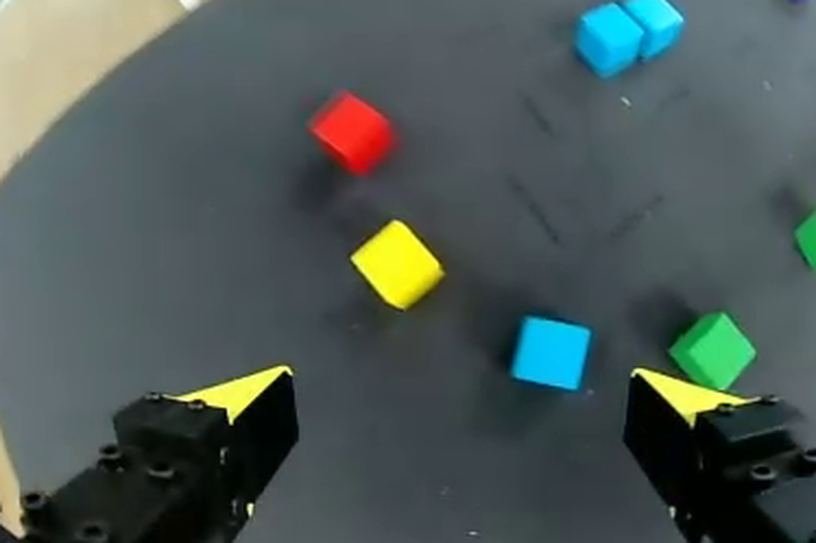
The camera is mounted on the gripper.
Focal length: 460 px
check: width of the red cube @ <348, 127> < 30 mm?
(A) Yes
(B) No
Answer: (B)
What's the depth of the red cube @ <348, 127> in this frame?
(A) 390 mm
(B) 247 mm
(C) 615 mm
Answer: (B)
How far is the red cube @ <348, 127> to the yellow cube @ <398, 264>?
(A) 41 mm
(B) 83 mm
(C) 20 mm
(D) 10 mm
Answer: (B)
